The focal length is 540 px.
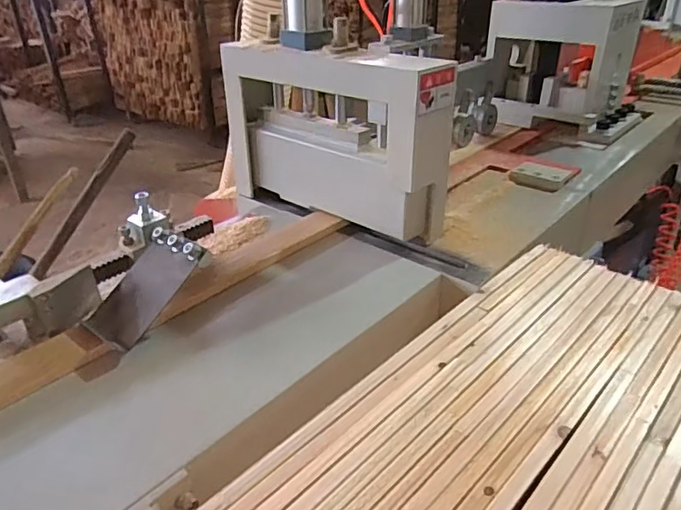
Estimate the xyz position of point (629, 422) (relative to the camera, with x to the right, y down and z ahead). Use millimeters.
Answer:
(250, 145, 465)

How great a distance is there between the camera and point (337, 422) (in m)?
0.47

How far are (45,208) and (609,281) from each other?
5.039ft

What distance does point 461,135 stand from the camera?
1.16 meters

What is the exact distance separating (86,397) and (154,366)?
0.246 feet

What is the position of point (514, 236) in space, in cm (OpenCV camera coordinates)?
(27.9, -2.9, 86.1)

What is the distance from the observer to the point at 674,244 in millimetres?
1805

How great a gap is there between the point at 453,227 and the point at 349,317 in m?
0.27

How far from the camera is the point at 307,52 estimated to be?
77.4cm

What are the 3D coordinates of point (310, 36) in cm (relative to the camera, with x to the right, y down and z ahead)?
(-4.4, -31.5, 77.2)

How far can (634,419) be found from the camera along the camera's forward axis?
1.533 feet

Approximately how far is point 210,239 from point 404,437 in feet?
1.67

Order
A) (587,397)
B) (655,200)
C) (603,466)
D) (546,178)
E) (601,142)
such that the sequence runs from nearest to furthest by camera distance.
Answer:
1. (603,466)
2. (587,397)
3. (546,178)
4. (601,142)
5. (655,200)

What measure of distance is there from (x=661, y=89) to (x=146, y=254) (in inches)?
54.41

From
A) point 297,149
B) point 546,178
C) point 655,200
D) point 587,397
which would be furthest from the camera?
point 655,200

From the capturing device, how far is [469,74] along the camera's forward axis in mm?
1121

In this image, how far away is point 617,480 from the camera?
1.360 feet

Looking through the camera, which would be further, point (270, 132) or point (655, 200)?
point (655, 200)

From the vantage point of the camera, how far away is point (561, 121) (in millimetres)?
1242

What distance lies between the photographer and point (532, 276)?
0.66m

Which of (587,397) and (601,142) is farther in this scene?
(601,142)

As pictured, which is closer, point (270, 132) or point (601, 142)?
point (270, 132)

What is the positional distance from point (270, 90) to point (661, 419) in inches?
27.51
